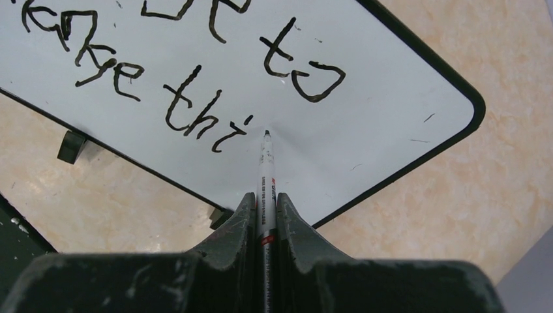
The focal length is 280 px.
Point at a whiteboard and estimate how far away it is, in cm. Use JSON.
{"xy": [218, 71], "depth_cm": 17.5}
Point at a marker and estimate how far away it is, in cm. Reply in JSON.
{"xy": [265, 205], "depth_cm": 11.3}
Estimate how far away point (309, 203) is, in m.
0.24
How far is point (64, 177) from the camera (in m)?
0.25
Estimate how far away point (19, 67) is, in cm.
20.4
